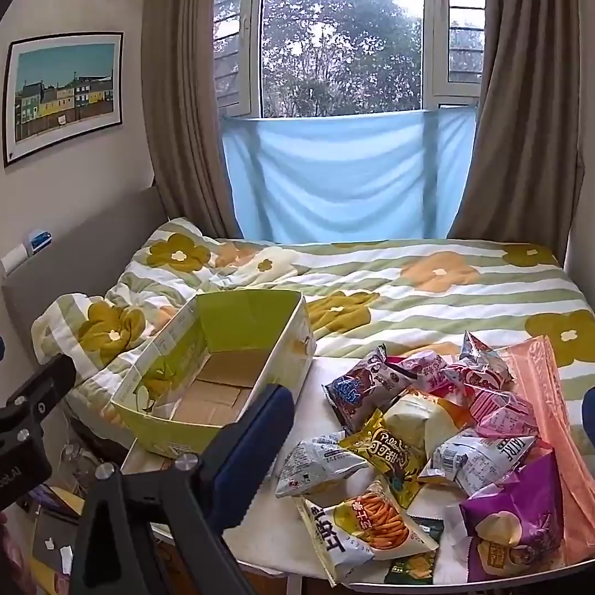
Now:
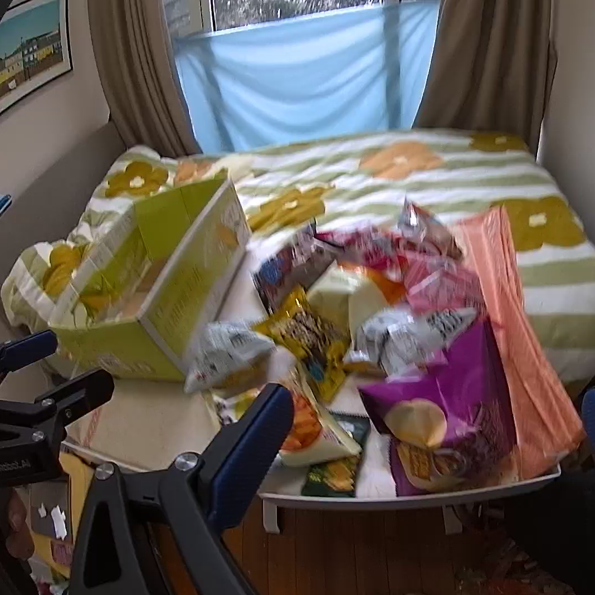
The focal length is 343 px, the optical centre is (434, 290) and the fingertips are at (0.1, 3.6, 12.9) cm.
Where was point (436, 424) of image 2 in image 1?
[514, 527]
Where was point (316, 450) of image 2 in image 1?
[402, 548]
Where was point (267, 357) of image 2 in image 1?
[356, 471]
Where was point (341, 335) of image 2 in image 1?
[416, 452]
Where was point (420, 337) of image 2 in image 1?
[492, 460]
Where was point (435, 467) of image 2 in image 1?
[509, 558]
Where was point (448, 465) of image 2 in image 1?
[521, 556]
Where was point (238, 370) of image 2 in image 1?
[328, 480]
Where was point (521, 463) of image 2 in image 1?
[567, 552]
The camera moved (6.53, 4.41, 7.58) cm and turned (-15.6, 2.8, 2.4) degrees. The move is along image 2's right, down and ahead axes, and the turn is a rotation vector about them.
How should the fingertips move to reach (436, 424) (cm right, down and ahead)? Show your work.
Same point in image 1: (514, 527)
Lens distortion: too large to triangulate
Depth ≈ 22.7 cm
Right of the camera ≈ 0.1 cm
Down from the camera ≈ 9.4 cm
Offset = (right, down, depth) − fingertips = (0.1, 9.4, 22.7) − (0.1, 3.6, 12.9) = (0.0, 5.8, 9.8) cm
Between the fingers? no
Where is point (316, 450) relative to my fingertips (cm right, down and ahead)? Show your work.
Same point in image 1: (402, 548)
Lens distortion: too large to triangulate
Depth ≈ 26.1 cm
Right of the camera ≈ -10.3 cm
Down from the camera ≈ 13.9 cm
Offset = (right, down, depth) − fingertips = (-10.3, 13.9, 26.1) − (0.1, 3.6, 12.9) = (-10.4, 10.3, 13.2) cm
Between the fingers? no
